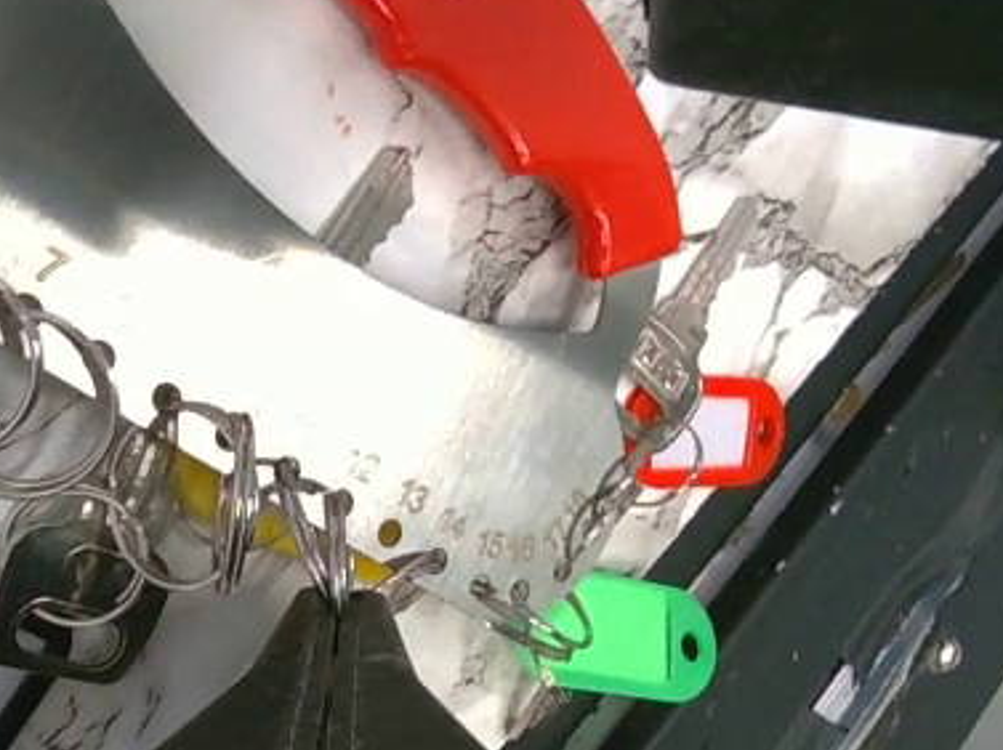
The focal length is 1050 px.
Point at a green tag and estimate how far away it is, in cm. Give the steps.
Location: (655, 639)
Opposite edges: (619, 696), (642, 581)
Span in pixels = sqrt((642 - 619)**2 + (696 - 581)**2) = 117 px
Real span ~ 2.2 cm
Depth = focal length * real span / span in pixels = 1050 * 2.2 / 117 = 19.7 cm
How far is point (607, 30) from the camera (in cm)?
17.0
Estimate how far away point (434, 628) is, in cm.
17.9
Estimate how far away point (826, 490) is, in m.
0.250
